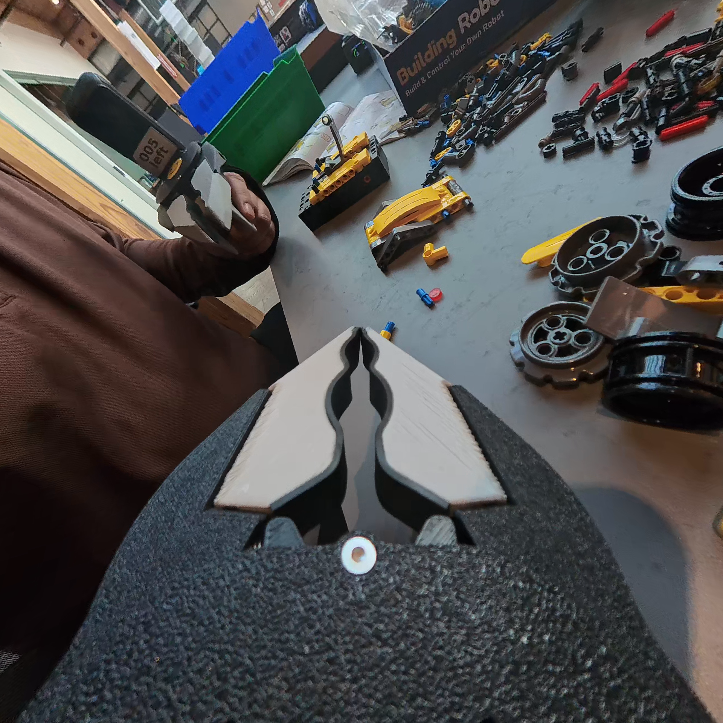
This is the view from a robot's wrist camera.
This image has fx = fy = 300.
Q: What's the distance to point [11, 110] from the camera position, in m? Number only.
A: 3.243
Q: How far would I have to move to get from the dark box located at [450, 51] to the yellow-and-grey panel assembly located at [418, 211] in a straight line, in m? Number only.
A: 0.229
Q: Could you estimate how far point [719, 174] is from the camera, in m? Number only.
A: 0.123
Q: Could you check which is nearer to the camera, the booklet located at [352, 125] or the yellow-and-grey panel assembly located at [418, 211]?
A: yellow-and-grey panel assembly
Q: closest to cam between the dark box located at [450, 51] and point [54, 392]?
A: point [54, 392]
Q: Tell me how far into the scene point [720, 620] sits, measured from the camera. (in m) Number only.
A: 0.079
